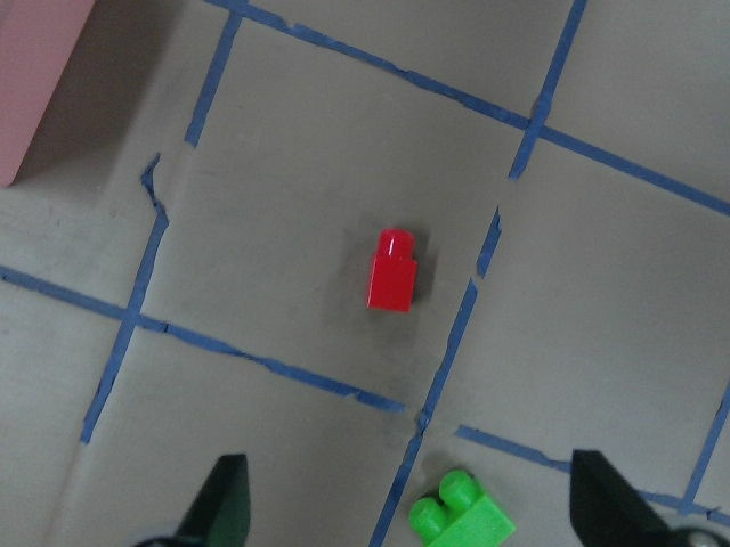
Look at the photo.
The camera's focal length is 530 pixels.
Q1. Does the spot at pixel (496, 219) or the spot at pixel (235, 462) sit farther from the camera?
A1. spot at pixel (496, 219)

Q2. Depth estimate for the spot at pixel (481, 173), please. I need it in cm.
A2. 40.5

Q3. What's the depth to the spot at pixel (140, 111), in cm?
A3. 38.3

